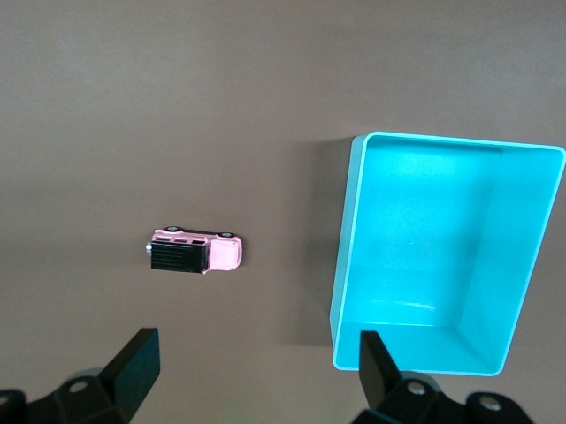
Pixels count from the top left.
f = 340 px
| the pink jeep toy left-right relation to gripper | left |
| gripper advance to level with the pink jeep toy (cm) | 29.3 |
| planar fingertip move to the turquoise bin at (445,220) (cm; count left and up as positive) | (-25.8, 0.8) |
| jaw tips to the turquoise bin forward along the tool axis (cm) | 35.6 |
